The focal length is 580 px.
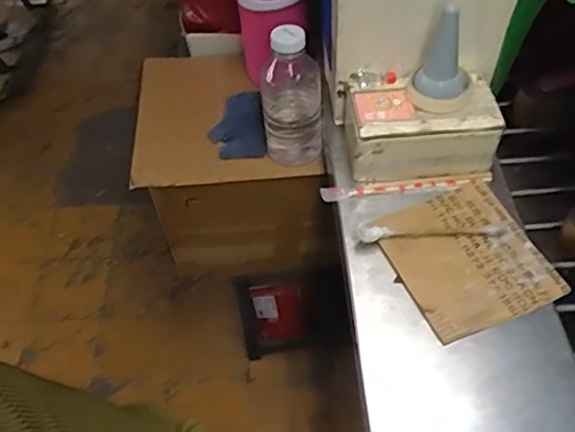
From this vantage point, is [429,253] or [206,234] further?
[206,234]

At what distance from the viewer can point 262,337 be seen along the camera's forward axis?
4.901 ft

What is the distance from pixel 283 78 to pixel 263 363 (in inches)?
34.83

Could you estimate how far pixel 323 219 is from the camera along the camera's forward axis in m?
1.087

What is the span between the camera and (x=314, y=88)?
0.910 meters

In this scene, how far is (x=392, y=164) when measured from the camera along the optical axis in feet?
2.682

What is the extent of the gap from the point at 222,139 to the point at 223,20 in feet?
0.853

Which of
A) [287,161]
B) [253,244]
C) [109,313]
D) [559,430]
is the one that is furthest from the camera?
[109,313]

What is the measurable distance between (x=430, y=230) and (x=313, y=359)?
0.837m

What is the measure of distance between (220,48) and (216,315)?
0.720m

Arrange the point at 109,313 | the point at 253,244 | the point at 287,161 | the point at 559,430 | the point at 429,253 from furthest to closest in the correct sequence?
the point at 109,313 → the point at 253,244 → the point at 287,161 → the point at 429,253 → the point at 559,430

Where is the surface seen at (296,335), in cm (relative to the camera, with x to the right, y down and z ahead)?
(2.2, 30.4, 147.3)

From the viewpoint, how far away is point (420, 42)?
80.4cm

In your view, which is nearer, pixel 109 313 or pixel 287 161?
pixel 287 161

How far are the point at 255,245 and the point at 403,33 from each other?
51.0cm

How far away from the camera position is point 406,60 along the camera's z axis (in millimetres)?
826

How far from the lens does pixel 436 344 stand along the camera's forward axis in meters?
0.672

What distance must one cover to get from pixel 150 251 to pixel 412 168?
3.823 feet

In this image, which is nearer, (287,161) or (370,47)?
(370,47)

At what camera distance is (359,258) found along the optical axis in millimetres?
763

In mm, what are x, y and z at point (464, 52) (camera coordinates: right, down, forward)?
(249, -230, 817)

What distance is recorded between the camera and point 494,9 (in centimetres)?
77.2

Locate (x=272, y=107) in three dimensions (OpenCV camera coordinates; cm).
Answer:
(-2.6, -17.9, 95.4)
